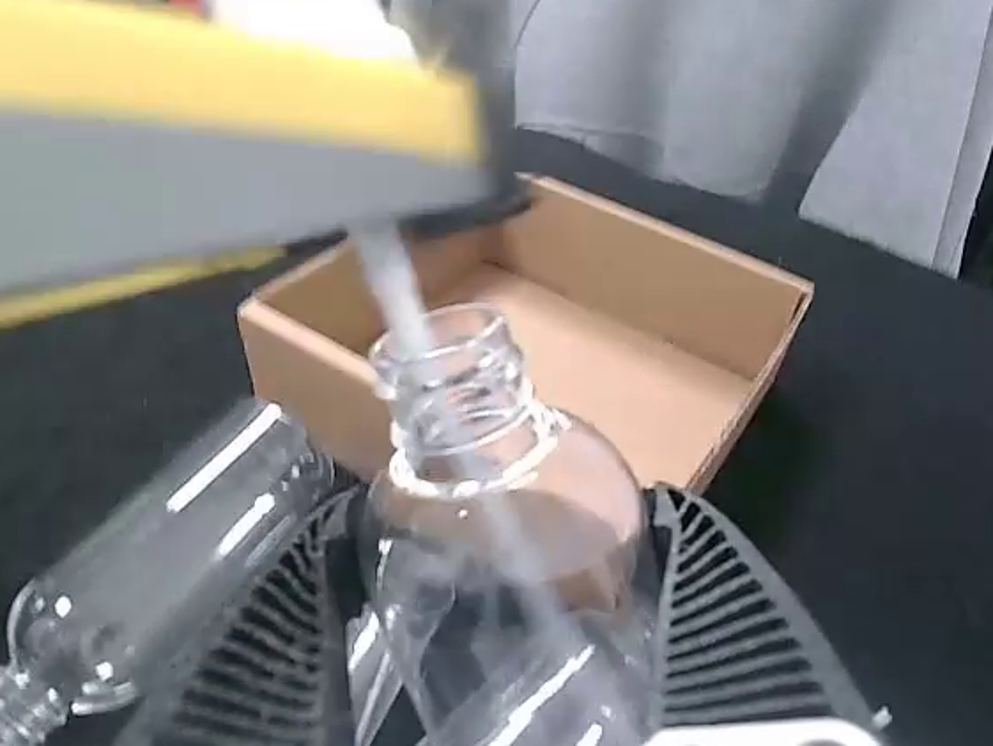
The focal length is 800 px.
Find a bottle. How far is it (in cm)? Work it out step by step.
Location: (508, 567)
Edges: (361, 563), (654, 563)
Size in pixels = 654 − 361 = 293 px
True size ≈ 4.3 cm
Depth = focal length × true size / size in pixels = 800 × 4.3 / 293 = 11.7 cm
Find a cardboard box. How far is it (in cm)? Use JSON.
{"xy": [655, 332], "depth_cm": 35.2}
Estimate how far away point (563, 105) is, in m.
0.603
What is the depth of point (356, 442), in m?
0.267
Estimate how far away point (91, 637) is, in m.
0.204
